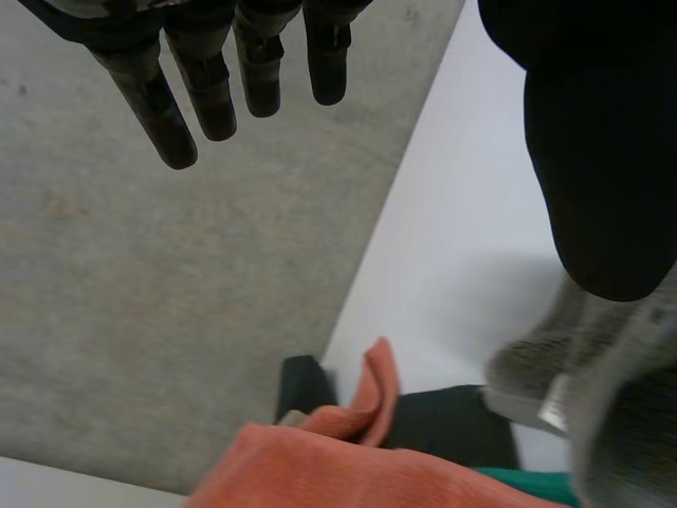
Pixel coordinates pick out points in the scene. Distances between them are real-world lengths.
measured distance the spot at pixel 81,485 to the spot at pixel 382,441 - 0.449 metres
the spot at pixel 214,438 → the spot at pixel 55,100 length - 0.498 metres
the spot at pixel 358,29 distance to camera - 0.612 metres
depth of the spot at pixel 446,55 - 0.633 metres
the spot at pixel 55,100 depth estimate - 0.514 metres
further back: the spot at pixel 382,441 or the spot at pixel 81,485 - the spot at pixel 81,485
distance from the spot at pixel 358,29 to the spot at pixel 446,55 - 0.142 metres
